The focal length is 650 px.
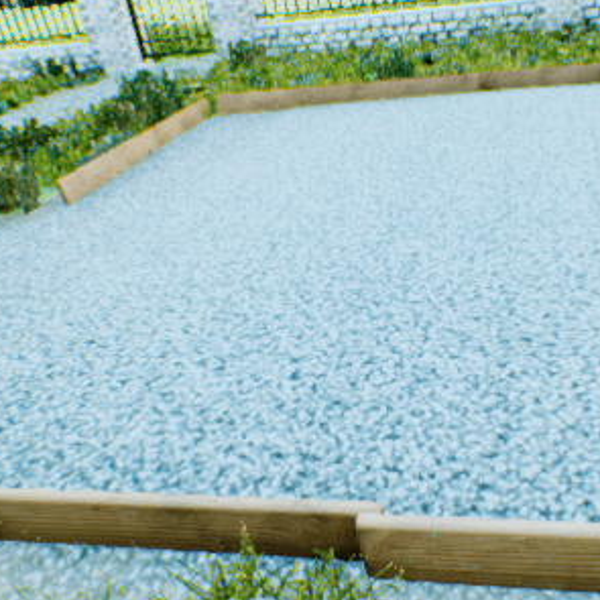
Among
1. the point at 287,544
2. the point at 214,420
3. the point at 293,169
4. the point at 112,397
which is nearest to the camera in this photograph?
the point at 287,544

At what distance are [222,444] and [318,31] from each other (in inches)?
382

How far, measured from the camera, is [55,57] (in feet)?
44.5

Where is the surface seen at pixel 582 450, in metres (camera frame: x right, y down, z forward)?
(0.95, 0.50, 2.02)

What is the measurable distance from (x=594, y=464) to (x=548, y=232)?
183 cm

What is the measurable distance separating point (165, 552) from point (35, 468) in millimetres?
740

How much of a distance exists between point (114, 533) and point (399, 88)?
256 inches

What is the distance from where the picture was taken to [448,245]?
11.7 feet

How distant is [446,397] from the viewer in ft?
7.82

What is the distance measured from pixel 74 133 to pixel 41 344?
5.28 metres

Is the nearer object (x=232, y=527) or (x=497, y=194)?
(x=232, y=527)

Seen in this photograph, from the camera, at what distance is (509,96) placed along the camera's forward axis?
260 inches

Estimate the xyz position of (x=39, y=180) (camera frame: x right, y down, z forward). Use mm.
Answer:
(-2413, -1096, 6771)

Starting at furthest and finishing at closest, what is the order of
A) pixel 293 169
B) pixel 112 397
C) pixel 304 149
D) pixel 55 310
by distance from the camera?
pixel 304 149 > pixel 293 169 > pixel 55 310 > pixel 112 397

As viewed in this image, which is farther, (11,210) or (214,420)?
(11,210)

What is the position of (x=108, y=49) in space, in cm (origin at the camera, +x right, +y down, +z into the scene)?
(-338, -451, 1311)

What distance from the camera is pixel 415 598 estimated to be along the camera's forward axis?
1780 mm

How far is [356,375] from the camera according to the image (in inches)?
102

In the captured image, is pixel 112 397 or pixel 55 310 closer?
pixel 112 397

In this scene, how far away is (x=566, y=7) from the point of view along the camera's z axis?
34.4 feet

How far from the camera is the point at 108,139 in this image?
7457mm

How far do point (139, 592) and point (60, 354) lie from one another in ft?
4.73

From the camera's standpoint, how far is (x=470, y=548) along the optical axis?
1669mm
